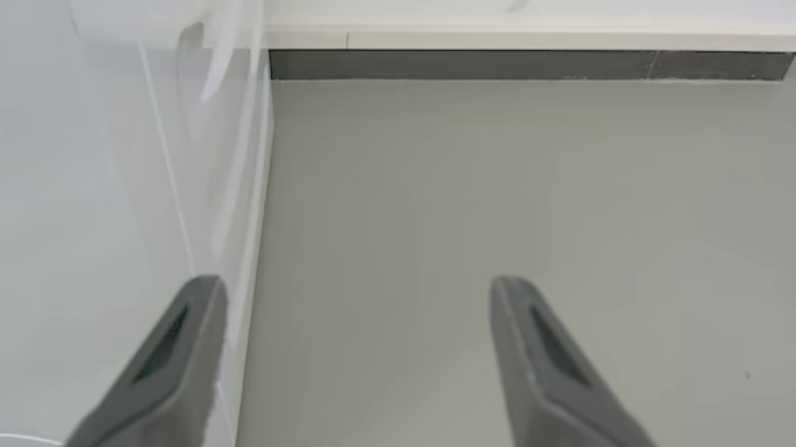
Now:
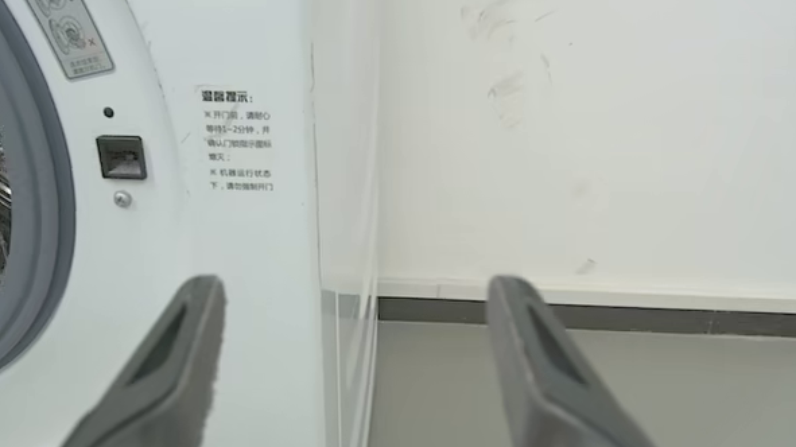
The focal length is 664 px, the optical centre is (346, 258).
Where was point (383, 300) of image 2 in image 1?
[276, 54]
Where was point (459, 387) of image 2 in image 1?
[370, 150]
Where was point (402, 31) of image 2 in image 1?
out of view
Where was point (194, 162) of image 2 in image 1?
out of view
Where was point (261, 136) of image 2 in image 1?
out of view
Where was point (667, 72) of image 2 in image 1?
out of view
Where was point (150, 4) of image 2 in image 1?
out of view
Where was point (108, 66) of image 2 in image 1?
out of view
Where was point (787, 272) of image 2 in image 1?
[744, 2]
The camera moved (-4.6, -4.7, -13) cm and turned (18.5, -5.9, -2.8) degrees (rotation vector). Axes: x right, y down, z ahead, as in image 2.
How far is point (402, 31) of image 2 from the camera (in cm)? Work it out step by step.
Match in image 1: out of view, so can't triangulate
Depth ≈ 85.6 cm
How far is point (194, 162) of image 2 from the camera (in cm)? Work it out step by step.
Match in image 1: out of view, so can't triangulate
Depth ≈ 30.5 cm
